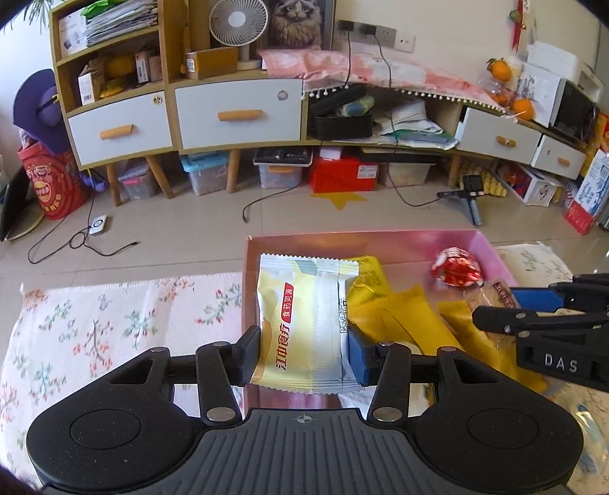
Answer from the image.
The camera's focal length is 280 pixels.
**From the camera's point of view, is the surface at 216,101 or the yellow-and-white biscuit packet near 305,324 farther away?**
The surface at 216,101

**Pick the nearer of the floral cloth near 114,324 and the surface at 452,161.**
The floral cloth near 114,324

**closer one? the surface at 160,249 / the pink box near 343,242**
The pink box near 343,242

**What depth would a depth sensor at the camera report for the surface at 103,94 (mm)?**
Approximately 578 millimeters

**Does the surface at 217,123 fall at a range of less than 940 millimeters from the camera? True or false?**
True

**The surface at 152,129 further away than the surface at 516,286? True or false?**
True

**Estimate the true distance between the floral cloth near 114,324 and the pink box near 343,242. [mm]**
Approximately 228 millimeters

